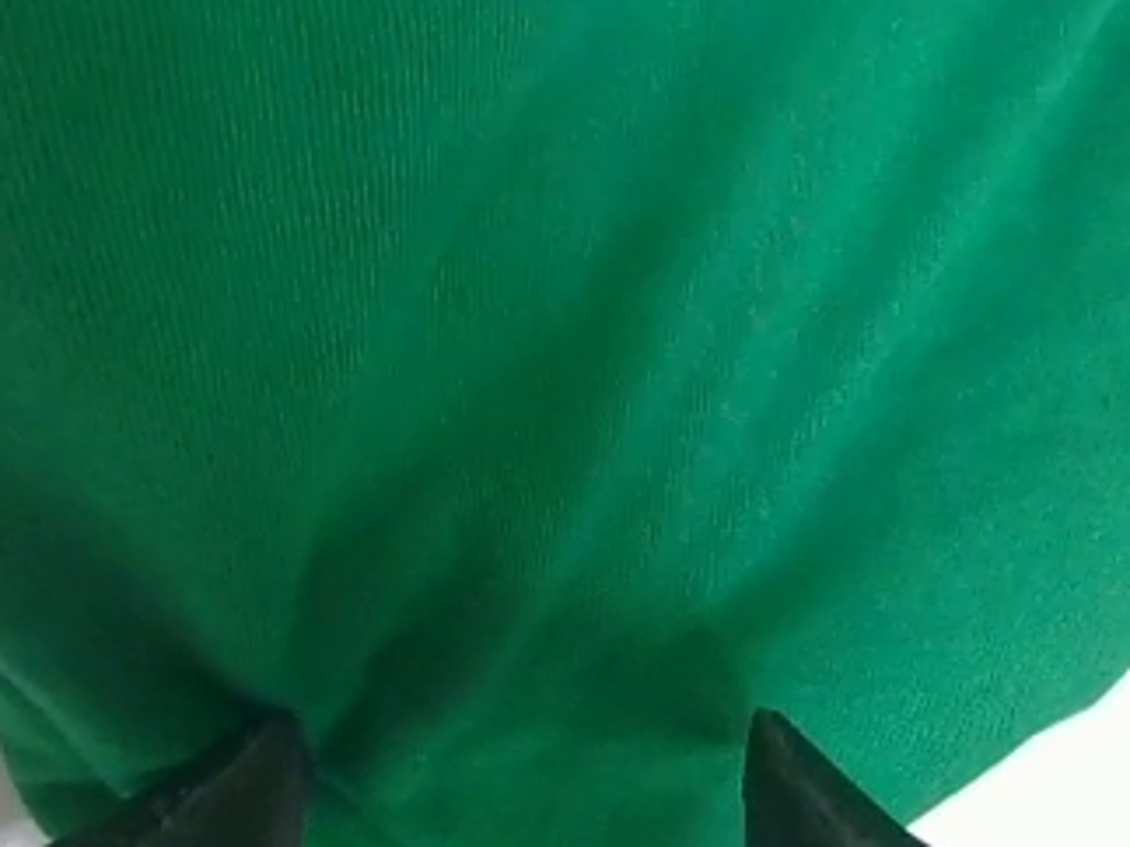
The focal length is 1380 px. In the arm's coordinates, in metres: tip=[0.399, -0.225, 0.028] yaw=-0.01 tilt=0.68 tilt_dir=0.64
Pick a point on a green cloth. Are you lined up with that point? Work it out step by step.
Green cloth: pixel (523, 253)
Going straight down, the gripper lands at: (510, 733)
Gap right in the picture ~ -0.002 m
Gap up in the picture ~ 0.054 m
Picture right, in the arm's axes = (cos(yaw), sin(yaw)) = (cos(-0.01), sin(-0.01)) = (1.000, -0.010)
Picture up, in the arm's axes = (-sin(yaw), cos(yaw)) = (0.010, 1.000)
Move = gap right * picture right + gap up * picture up = -0.002 * (1.000, -0.010) + 0.054 * (0.010, 1.000) = (-0.001, 0.054) m
Target = tip + move = (0.399, -0.225) + (-0.001, 0.054) = (0.398, -0.171) m
Length of the move = sqrt((-0.001)**2 + 0.054**2) = 0.054 m
Lined up (within 0.02 m)? 0.054 >= 0.02, so no
